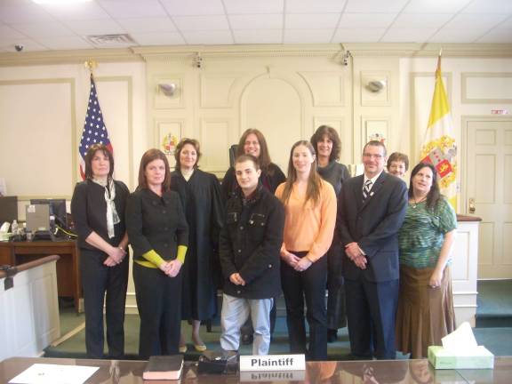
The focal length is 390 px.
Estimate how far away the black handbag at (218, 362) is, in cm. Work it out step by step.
Edges: (198, 362), (238, 362)
True span ≈ 14.8 cm
Span in the image = 238 − 198 = 40 px
Depth = focal length × true span / span in the image = 390 × 14.8 / 40 = 144.3 cm
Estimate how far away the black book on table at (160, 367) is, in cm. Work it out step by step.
Edges: (144, 368), (183, 368)
True span ≈ 13.5 cm
Span in the image = 183 − 144 = 39 px
Depth = focal length × true span / span in the image = 390 × 13.5 / 39 = 135.0 cm
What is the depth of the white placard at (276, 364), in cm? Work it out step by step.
Edges: (239, 363), (305, 362)
True span ≈ 24.4 cm
Span in the image = √((305 − 239)² + (363 − 362)²) = 66 px
Depth = focal length × true span / span in the image = 390 × 24.4 / 66 = 144.2 cm
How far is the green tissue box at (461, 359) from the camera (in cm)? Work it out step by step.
Edges: (427, 357), (494, 356)
True span ≈ 24.5 cm
Span in the image = √((494 − 427)² + (357 − 356)²) = 67 px
Depth = focal length × true span / span in the image = 390 × 24.5 / 67 = 142.6 cm
